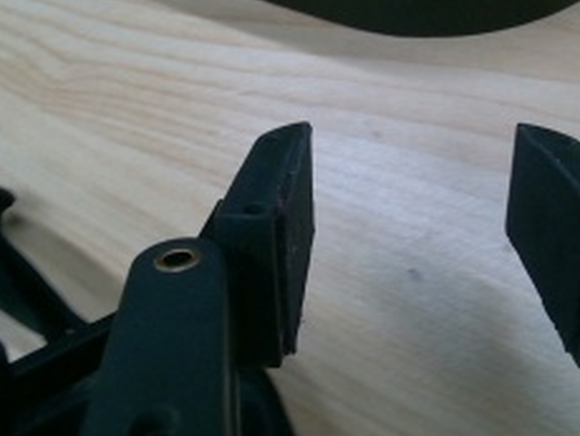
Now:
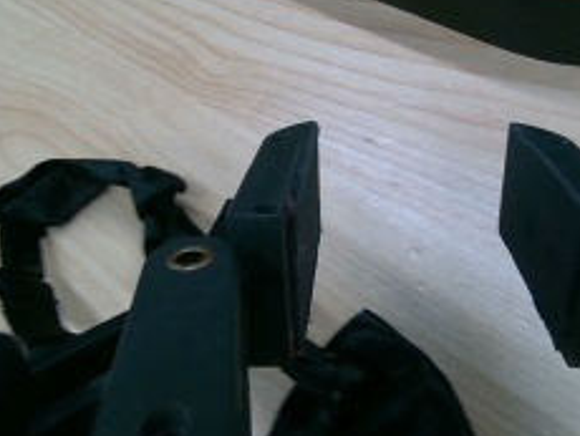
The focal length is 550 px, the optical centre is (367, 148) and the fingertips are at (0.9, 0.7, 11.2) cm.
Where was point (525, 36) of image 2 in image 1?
[375, 13]
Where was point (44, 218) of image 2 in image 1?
out of view
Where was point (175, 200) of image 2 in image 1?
[3, 214]
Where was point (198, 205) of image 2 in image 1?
[33, 217]
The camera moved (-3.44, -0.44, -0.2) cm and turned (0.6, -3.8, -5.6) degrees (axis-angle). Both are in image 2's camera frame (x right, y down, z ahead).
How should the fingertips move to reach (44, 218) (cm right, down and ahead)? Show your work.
In image 1: out of view, so can't triangulate
Estimated depth ≈ 15.2 cm
Right of the camera = (x − centre x) × depth / focal length = (44 − 367) × 15.2 / 550 = -8.9 cm
Down from the camera = (y − centre y) × depth / focal length = (218 − 148) × 15.2 / 550 = 1.9 cm
From the fingertips = (right, down, depth) − fingertips = (-8.9, 1.9, 15.2) − (0.9, 0.7, 11.2) = (-9.8, 1.2, 4.0) cm
Would the fingertips close on that exact spot? no
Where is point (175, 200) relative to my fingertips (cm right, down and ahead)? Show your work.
In image 1: (3, 214)
Lens distortion: small
Without the rotation = (3, 214) rotated by (-0.6, 3.8, 5.6) degrees = (48, 184)
Disparity in x = 48 − 175 = -127 px
Pixels from centre = 48 − 367 = -319 px
Depth = (focal length × move right − pixels from centre × move ahead) / disparity = (550 × (-3.44) − (-319) × (-0.2)) / (-127) = (-1892 − 63.8) / (-127) = -1955.8 / (-127) = 15.4 cm
Right of the camera = (x − centre x) × depth / focal length = (175 − 367) × 15.4 / 550 = -5.4 cm
Down from the camera = (y − centre y) × depth / focal length = (200 − 148) × 15.4 / 550 = 1.5 cm
From the fingertips = (right, down, depth) − fingertips = (-5.4, 1.5, 15.4) − (0.9, 0.7, 11.2) = (-6.3, 0.8, 4.2) cm
Would the fingertips close on that exact spot? no
